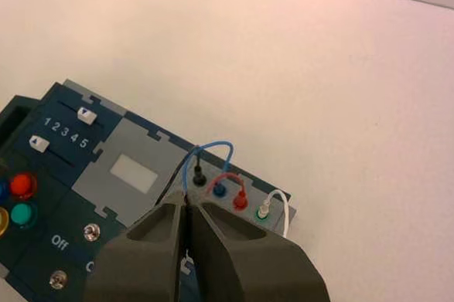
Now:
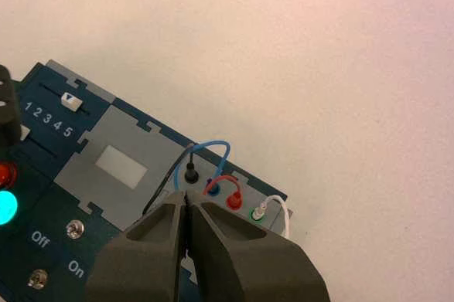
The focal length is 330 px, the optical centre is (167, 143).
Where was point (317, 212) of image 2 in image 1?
[322, 214]
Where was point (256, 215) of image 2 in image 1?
[261, 214]
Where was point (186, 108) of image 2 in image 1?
[193, 119]
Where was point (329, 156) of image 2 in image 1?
[332, 160]
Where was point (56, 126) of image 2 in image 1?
[72, 138]
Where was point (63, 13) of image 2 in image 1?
[77, 37]
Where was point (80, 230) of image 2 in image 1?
[97, 233]
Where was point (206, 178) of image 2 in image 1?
[212, 179]
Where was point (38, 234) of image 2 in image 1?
[57, 238]
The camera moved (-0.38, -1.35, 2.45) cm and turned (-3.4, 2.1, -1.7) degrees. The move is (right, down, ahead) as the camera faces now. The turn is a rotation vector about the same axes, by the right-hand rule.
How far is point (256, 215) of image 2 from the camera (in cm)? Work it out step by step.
Match in image 1: (261, 214)
Lens distortion: small
Without the rotation = (261, 214) rotated by (3.4, -2.1, 1.7) degrees = (245, 196)
Parallax in y = 196 − 215 = -19 px
Pixels from centre = 196 − 143 = 53 px
Depth = (focal length × move down − pixels from centre × move ahead) ÷ parallax = (330 × (-1.35) − 53 × 2.45) ÷ (-19) = (-445.5 − 129.85) ÷ (-19) = -575.35 ÷ (-19) = 30.3 cm
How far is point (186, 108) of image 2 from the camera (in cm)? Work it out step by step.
Match in image 1: (193, 119)
Lens distortion: small
Without the rotation = (193, 119) rotated by (3.4, -2.1, 1.7) degrees = (182, 100)
Parallax in y = 100 − 108 = -8 px, too small to triangulate
Estimated depth ≈ 43.9 cm
